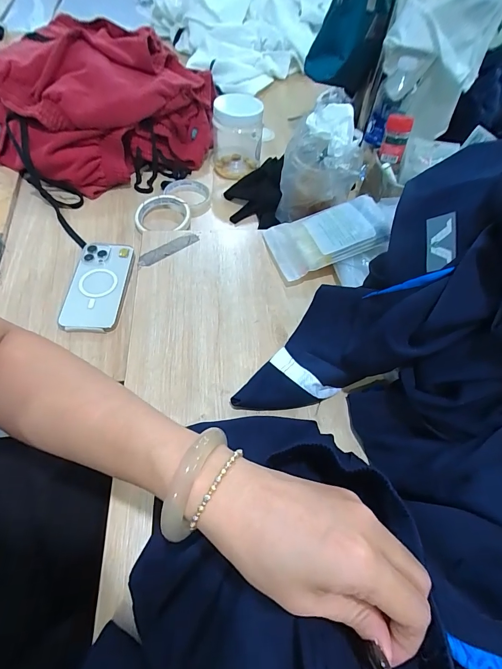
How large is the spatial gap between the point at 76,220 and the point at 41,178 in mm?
96

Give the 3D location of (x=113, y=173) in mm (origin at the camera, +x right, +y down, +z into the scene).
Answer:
(-256, -301, 649)

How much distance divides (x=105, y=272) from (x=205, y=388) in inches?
10.31

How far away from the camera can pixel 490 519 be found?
255 mm

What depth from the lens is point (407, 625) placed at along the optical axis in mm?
169

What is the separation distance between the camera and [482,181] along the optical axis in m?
0.34

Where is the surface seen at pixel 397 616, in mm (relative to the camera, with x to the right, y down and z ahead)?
(71, 137, 169)

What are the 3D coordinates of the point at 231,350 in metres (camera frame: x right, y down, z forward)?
(-0.024, 0.020, 0.430)

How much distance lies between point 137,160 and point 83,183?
0.371 feet

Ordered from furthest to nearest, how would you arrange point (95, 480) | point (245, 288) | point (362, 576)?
point (245, 288) > point (95, 480) > point (362, 576)

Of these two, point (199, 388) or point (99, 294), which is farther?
point (99, 294)

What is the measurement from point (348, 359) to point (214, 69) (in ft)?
3.00

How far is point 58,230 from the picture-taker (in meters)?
0.59

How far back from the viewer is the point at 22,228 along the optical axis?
57.5 cm

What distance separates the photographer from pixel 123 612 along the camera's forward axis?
285 millimetres

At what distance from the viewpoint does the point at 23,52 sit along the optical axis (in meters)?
0.63

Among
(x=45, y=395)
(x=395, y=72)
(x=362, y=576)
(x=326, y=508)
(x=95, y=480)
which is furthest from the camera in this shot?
(x=395, y=72)

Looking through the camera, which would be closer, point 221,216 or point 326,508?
point 326,508

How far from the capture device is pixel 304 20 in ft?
3.37

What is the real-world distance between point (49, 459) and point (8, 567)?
0.351 feet

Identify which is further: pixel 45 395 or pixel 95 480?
pixel 95 480

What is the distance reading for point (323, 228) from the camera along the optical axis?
498 mm

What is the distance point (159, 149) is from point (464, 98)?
630 mm
